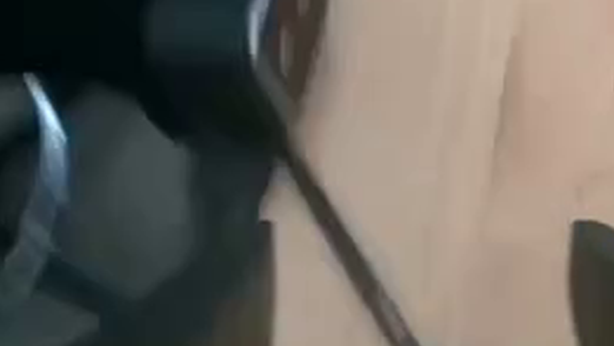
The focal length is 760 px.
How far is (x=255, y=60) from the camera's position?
179mm

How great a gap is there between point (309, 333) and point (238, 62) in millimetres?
74

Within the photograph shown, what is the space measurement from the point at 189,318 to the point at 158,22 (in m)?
0.12

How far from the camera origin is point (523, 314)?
19.5cm

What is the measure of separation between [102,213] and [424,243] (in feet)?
0.31

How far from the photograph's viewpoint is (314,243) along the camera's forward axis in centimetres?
21.1

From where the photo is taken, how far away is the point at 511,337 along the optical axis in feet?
0.64

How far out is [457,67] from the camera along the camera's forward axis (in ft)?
0.72

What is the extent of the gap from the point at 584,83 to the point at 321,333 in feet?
0.33

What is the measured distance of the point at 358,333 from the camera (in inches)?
7.92

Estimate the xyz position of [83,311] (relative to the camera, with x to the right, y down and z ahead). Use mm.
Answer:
(-63, 39, 225)

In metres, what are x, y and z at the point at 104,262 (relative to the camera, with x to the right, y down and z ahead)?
(-0.057, 0.025, 0.224)

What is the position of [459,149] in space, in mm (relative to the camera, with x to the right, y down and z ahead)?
(43, -7, 212)

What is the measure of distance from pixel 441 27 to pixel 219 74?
0.08m

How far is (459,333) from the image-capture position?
7.75 inches

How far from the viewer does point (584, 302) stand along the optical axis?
0.10 metres

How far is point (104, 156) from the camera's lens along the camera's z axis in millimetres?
233
